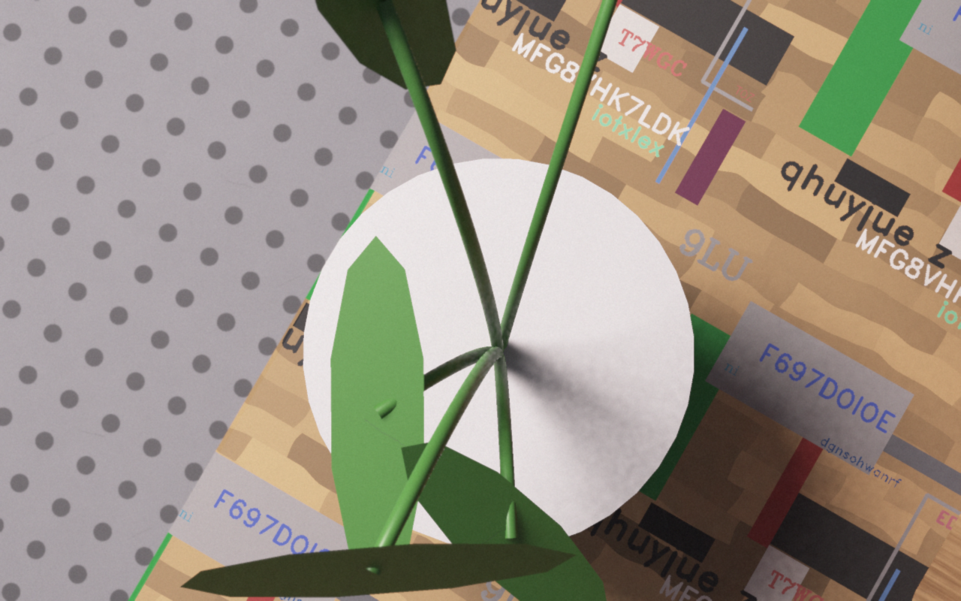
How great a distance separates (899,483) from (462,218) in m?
0.345

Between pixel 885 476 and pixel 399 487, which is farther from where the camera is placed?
pixel 885 476

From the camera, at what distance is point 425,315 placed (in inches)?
25.72

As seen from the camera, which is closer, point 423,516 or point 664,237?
point 423,516

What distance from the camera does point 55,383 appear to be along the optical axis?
1.368m

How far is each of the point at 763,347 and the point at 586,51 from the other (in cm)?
26.9

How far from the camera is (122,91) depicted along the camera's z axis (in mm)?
1384

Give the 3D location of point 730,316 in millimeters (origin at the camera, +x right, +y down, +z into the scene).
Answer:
(97, 6, 769)

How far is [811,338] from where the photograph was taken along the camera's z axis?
76.8cm

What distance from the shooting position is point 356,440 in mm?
524

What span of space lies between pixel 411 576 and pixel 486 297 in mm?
114

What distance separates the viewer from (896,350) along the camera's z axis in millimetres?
768

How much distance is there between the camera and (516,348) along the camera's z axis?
0.652m

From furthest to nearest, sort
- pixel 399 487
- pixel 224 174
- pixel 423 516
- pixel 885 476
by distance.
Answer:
pixel 224 174
pixel 885 476
pixel 423 516
pixel 399 487

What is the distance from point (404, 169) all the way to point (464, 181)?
0.121 m

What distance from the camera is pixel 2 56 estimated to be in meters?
1.386

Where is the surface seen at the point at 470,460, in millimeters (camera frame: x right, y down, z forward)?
(-3, 43, 532)

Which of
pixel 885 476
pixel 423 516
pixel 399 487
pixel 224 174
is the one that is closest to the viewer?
pixel 399 487

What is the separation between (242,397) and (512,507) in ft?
2.767

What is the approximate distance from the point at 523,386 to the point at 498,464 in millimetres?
27

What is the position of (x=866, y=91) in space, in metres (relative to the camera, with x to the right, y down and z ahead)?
(0.151, -0.082, 0.776)

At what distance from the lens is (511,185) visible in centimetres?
65.6

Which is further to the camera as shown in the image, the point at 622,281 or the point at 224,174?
the point at 224,174
